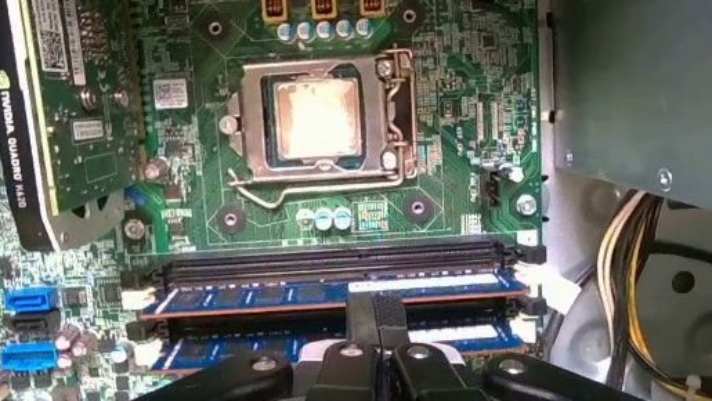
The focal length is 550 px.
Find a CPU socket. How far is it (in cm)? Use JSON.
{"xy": [311, 122], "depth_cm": 21.1}
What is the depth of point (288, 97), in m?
0.210
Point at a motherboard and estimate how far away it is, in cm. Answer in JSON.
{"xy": [250, 42], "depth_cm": 21.1}
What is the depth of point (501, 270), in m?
0.210
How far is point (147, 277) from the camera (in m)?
0.210
